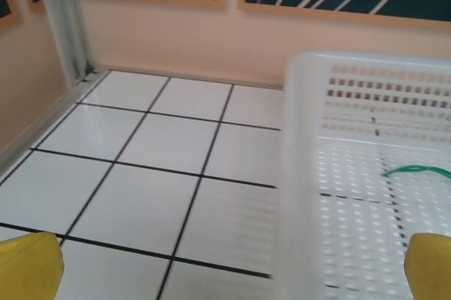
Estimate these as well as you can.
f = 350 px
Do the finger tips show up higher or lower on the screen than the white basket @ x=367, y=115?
Lower.
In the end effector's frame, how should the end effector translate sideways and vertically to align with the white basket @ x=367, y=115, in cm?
16.2 cm to the right, then 10.6 cm down.
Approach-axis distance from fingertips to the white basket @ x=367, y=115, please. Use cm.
~30.9 cm.
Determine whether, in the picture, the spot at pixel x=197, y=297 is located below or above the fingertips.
Below.
